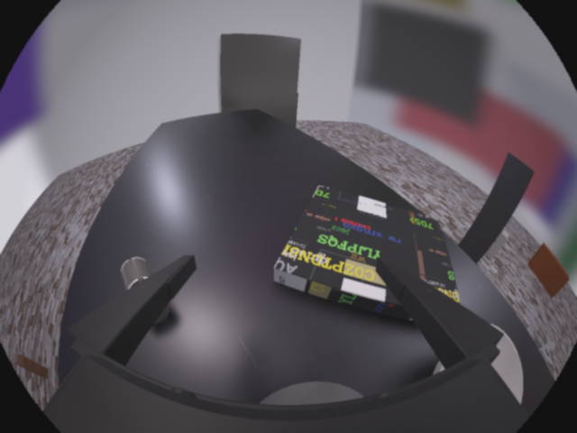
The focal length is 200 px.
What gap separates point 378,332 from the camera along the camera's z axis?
0.141 m

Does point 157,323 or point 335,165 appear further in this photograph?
point 335,165

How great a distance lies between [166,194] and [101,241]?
0.139 m

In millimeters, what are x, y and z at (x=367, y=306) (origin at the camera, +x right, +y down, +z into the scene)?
(72, 82, 155)

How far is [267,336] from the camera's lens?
0.139 meters

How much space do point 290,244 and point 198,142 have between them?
484 millimetres

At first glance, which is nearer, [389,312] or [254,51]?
[389,312]

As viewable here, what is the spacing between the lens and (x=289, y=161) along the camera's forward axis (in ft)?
1.338

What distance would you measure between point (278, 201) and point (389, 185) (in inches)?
89.25

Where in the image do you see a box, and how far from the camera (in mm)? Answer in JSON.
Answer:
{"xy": [353, 246], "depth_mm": 193}

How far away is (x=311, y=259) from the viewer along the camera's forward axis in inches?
7.00

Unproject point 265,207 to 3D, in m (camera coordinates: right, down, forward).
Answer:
(-0.033, -0.013, 0.275)

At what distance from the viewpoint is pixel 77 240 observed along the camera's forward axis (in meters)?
1.100

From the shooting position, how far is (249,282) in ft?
0.590

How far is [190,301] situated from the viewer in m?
0.156

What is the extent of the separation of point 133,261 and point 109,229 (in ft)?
0.479

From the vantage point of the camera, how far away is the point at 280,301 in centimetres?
16.6

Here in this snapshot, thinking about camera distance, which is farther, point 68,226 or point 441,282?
point 68,226
